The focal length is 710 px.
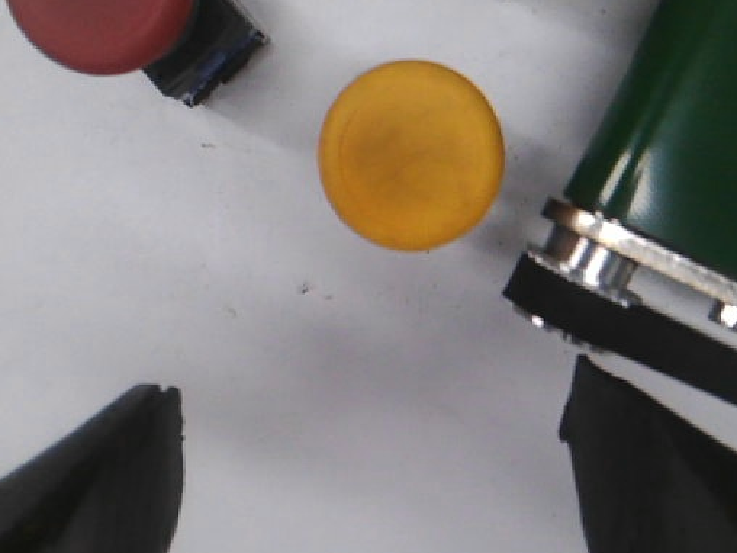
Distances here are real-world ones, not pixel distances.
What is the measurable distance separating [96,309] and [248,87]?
8.6 cm

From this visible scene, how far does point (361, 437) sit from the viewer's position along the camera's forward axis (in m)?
0.234

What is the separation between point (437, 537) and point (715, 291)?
0.132 metres

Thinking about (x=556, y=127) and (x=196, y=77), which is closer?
(x=196, y=77)

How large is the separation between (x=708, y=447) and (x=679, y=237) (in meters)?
0.065

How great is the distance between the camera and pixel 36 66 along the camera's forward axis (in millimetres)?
217

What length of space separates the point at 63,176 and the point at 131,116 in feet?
0.094

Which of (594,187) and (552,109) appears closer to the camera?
(594,187)

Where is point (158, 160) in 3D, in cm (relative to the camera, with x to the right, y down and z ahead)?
(-6.5, -3.6, 22.1)

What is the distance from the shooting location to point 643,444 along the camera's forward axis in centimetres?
10.1

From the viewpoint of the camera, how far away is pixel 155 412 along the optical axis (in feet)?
0.361

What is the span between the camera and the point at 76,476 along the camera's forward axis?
0.280 ft

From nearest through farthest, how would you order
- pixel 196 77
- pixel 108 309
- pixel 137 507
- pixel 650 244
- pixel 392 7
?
pixel 137 507, pixel 650 244, pixel 196 77, pixel 392 7, pixel 108 309

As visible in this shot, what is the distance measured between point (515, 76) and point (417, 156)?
0.083 m

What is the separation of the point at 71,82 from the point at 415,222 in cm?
13.2

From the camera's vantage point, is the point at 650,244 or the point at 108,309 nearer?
the point at 650,244

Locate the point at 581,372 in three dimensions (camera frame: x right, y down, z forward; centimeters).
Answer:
(3.8, 1.7, 12.9)

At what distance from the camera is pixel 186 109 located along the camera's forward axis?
0.714 feet

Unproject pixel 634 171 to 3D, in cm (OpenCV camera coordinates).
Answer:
(5.5, -2.1, 14.6)

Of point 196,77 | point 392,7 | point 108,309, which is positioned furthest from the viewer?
point 108,309

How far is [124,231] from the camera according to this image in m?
0.225

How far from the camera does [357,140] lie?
0.144 m

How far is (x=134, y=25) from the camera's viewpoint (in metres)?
0.139
